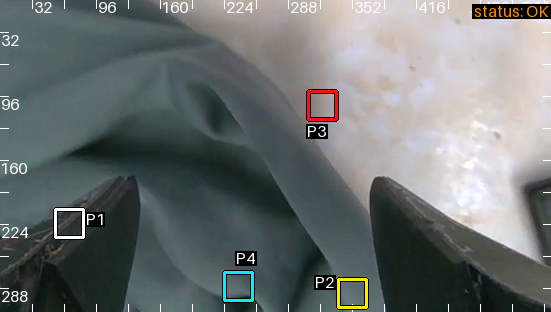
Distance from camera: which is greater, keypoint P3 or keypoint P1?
Keypoint P3.
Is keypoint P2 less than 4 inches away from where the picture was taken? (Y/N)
N.
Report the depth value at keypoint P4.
Roughly 8.5 inches.
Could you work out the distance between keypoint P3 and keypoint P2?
Roughly 3.3 inches.
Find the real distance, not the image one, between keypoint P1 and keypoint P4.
Roughly 4.8 inches.
